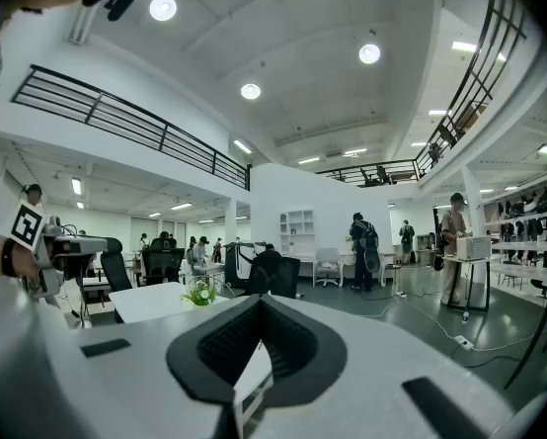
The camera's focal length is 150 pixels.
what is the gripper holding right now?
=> nothing, it looks empty
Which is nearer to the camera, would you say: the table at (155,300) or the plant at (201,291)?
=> Of the table at (155,300) and the plant at (201,291), the lower depth value goes to the plant.
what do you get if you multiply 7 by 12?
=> 7 times 12 is 84.
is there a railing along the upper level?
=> yes, a dark one
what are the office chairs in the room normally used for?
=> sitting on at a desk
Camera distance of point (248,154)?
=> Looking through the camera, point (248,154) is about 24.7 ft away.
